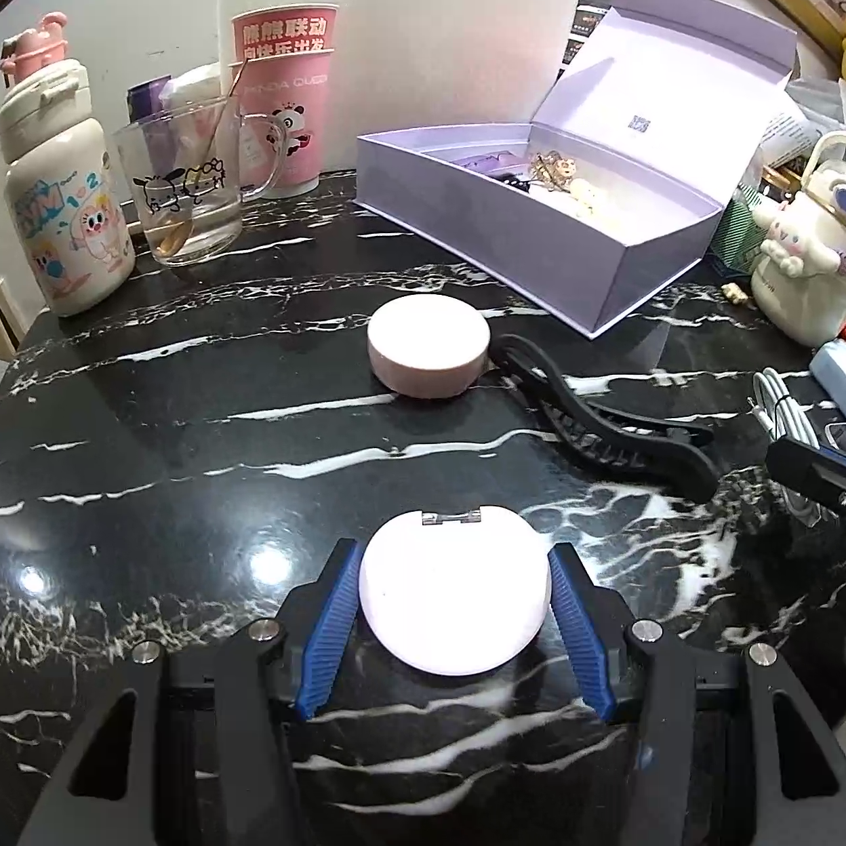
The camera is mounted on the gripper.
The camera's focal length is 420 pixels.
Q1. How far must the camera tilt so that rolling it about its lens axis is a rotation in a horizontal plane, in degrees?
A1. 38 deg.

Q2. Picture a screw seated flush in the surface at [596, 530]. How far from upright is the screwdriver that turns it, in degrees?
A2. 0 deg.

